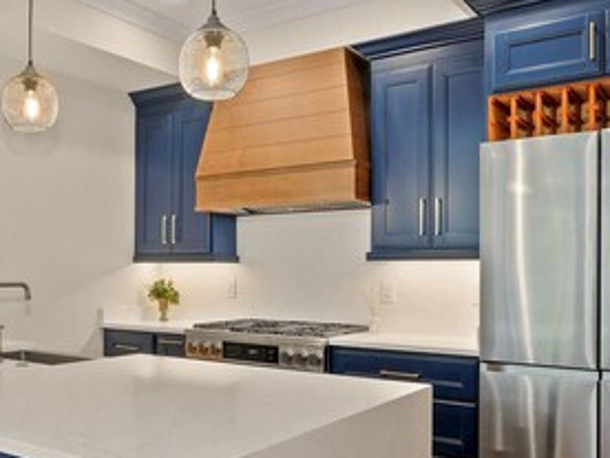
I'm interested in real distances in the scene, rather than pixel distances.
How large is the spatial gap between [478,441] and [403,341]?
0.60 metres

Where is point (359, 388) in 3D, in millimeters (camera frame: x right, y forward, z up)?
(159, 2252, -492)

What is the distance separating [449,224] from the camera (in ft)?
13.2

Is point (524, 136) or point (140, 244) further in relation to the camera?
point (140, 244)

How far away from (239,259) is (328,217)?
726mm

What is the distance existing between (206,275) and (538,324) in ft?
8.33

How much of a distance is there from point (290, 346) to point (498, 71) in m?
1.70

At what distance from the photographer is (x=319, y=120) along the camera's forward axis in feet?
14.0

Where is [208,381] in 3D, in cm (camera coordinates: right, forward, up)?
(-31, 230, -49)

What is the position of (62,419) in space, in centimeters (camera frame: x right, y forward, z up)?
(-59, 167, -46)

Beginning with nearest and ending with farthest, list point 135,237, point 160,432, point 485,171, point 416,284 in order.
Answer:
point 160,432 → point 485,171 → point 416,284 → point 135,237

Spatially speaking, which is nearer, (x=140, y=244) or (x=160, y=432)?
(x=160, y=432)

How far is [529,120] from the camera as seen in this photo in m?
3.72

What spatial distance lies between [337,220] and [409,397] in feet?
8.42

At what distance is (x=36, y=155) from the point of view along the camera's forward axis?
14.5 feet

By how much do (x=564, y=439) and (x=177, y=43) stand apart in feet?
10.7

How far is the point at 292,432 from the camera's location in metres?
1.62

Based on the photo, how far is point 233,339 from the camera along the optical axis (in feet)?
13.7

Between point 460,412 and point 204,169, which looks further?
point 204,169

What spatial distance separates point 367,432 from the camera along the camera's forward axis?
6.25ft

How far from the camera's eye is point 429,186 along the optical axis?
4.10 m

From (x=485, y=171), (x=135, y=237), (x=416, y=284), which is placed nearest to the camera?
(x=485, y=171)

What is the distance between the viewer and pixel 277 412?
1829 millimetres
